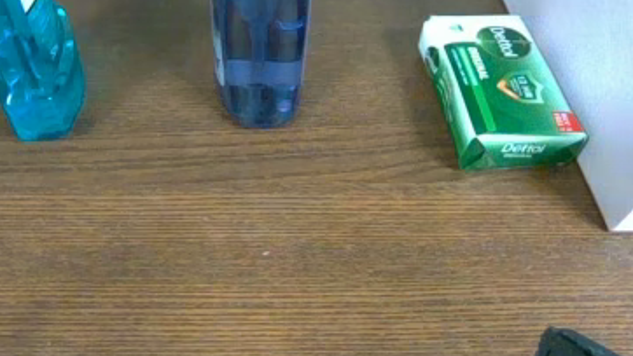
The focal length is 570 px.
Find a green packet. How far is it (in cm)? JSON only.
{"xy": [516, 128], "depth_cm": 25.9}
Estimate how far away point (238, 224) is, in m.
0.25
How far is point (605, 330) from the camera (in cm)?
22.5
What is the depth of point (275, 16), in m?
0.23
